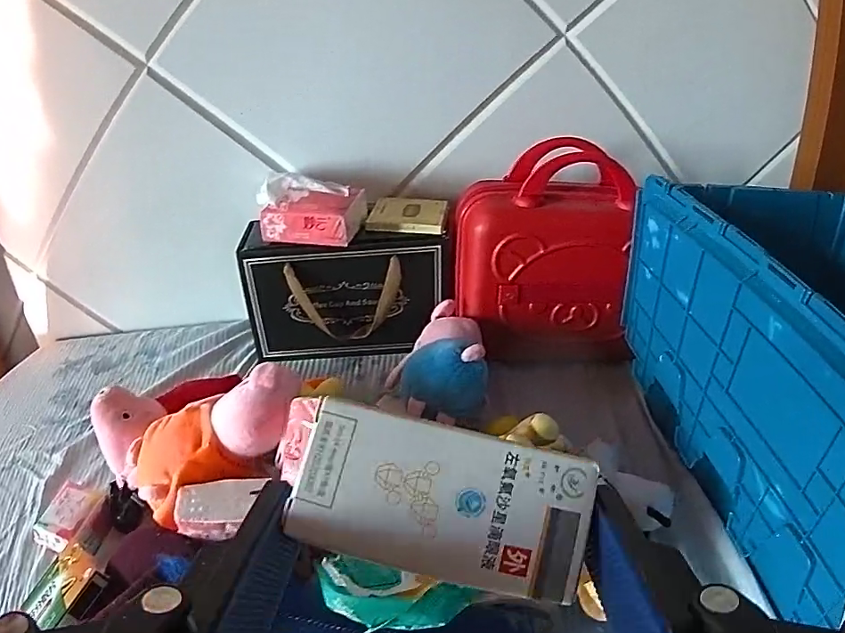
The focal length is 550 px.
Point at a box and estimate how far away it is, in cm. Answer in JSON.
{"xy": [389, 281], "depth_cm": 72.1}
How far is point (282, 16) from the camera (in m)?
0.621
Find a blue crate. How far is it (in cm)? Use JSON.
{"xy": [759, 297], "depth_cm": 38.4}
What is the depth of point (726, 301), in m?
0.430
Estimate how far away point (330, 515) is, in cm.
10.3
